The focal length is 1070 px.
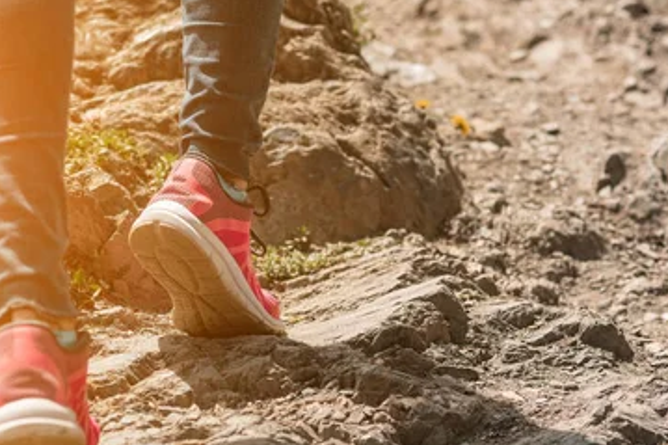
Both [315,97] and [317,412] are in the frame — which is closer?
[317,412]

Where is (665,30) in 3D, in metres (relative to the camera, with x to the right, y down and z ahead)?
(2.04, -1.18, 6.67)

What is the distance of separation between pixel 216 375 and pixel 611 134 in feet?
11.2

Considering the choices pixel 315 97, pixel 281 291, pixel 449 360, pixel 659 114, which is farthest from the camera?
pixel 659 114

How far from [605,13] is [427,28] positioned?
1146 mm

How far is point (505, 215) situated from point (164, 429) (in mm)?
2392

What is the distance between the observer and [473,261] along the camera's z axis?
3.97m

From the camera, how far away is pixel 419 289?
323cm

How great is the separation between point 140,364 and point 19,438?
0.87m

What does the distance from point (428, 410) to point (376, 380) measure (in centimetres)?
15

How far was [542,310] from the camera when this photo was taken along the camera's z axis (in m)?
3.33

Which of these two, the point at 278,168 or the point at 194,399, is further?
the point at 278,168

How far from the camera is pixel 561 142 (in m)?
5.45

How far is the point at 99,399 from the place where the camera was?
264cm

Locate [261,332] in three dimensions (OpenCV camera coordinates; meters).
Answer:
(-0.19, 0.29, 2.82)

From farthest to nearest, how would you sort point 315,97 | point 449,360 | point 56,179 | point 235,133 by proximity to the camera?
point 315,97
point 449,360
point 235,133
point 56,179

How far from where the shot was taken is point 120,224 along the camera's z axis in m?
3.42

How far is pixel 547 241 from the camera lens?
14.2ft

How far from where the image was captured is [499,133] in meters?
5.34

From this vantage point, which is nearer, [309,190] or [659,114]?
[309,190]

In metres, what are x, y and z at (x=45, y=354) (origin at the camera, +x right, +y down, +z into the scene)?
(-0.53, 0.24, 1.96)

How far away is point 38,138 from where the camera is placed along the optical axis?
6.40ft

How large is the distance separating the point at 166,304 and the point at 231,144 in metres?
1.00
